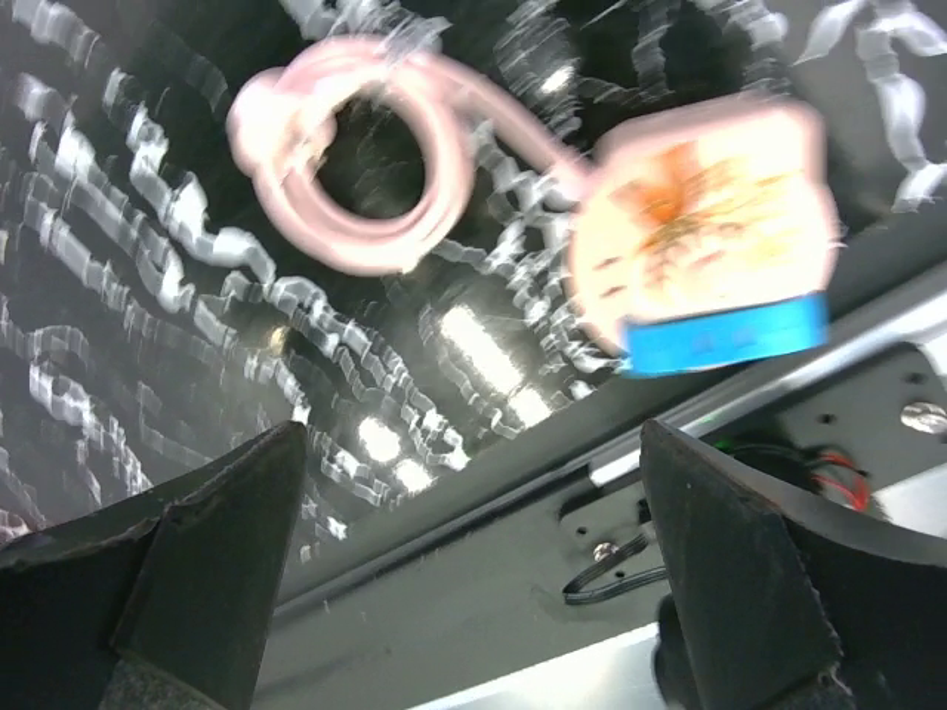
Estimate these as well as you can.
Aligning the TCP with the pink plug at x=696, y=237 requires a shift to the right.
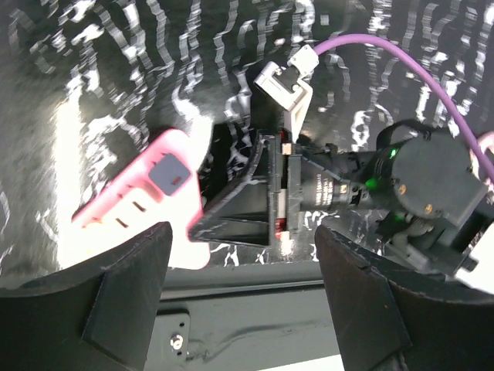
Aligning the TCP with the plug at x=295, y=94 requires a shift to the right.
